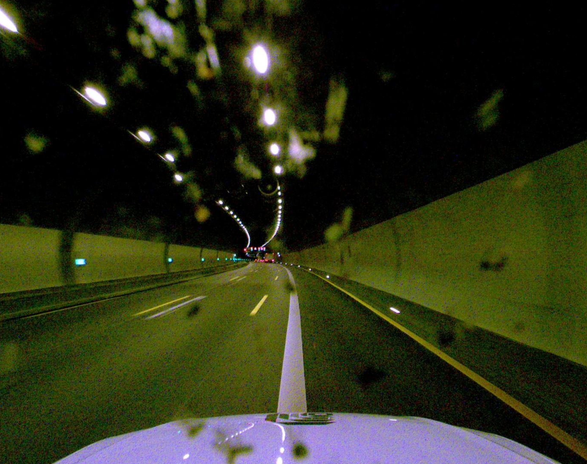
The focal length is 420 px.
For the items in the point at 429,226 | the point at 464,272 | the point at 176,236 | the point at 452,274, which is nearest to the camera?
the point at 464,272

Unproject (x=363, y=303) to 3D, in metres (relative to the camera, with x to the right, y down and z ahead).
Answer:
(2.28, 2.27, 13.22)

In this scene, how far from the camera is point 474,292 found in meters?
9.28

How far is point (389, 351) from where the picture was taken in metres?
6.52

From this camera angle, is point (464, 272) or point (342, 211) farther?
point (342, 211)

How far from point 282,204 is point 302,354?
133 feet

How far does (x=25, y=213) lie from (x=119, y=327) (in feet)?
43.6

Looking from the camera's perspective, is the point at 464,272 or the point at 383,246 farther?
the point at 383,246

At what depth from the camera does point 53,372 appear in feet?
18.6

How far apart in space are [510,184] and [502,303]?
2260 mm

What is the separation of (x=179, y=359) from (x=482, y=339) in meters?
5.05

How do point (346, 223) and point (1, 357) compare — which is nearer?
point (1, 357)

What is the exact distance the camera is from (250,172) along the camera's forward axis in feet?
105

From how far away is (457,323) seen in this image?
28.8 feet

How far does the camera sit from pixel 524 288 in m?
7.35

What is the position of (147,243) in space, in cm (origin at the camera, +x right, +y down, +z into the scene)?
(-1282, 106, 3658)

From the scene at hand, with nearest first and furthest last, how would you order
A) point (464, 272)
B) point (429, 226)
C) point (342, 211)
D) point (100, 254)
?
1. point (464, 272)
2. point (429, 226)
3. point (342, 211)
4. point (100, 254)

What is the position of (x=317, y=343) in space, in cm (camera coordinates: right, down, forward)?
(43, 193, 716)

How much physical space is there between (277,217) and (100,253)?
36.3m

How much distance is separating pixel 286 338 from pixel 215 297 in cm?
890

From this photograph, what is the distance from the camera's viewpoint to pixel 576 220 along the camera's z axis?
19.7 ft

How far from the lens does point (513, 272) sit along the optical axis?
7762mm

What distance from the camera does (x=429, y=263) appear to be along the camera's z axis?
12581mm
